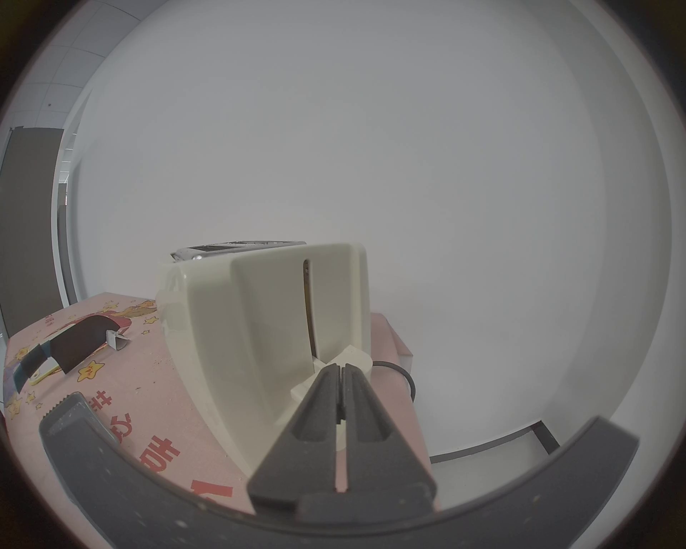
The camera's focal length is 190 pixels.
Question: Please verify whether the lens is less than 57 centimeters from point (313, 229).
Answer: yes

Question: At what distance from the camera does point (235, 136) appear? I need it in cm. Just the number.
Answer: 28.2

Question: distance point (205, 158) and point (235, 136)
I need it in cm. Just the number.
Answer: 8.0

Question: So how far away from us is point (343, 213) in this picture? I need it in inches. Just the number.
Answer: 12.6

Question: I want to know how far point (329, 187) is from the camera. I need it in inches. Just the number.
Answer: 12.1

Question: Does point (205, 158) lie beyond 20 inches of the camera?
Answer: no

